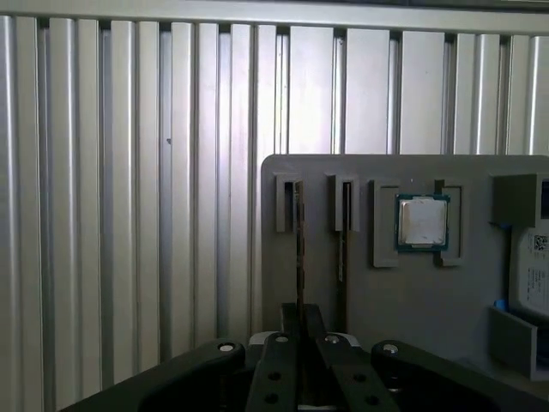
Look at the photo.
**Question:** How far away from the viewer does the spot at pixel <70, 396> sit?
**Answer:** Roughly 23.2 cm

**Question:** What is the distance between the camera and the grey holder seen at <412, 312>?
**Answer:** Roughly 23.3 cm

